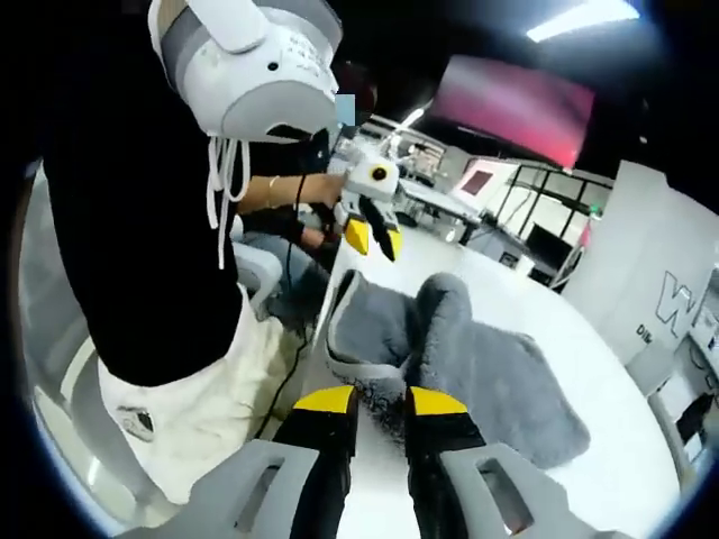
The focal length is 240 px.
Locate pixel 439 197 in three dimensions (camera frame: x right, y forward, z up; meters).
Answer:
(0.259, 0.852, 0.323)

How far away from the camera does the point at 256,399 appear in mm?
271

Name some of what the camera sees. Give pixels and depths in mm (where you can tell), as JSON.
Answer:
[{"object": "table", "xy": [607, 483]}, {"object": "towel", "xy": [494, 361], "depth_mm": 264}]

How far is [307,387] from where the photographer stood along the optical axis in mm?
180

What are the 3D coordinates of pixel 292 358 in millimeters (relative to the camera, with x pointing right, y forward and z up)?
(-137, 379, -134)

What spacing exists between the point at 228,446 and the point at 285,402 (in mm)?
133

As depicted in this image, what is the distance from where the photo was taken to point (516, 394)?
21.4 cm

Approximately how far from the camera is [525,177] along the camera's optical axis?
13.010ft

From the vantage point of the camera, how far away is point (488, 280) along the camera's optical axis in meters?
0.63

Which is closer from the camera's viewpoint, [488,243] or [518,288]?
[518,288]

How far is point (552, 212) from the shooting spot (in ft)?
10.69

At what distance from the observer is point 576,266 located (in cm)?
211.3

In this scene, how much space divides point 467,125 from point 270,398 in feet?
3.22

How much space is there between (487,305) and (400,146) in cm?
475.1

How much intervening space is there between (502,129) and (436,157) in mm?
4278

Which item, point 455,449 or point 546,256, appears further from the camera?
point 546,256

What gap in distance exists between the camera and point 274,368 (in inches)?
13.01
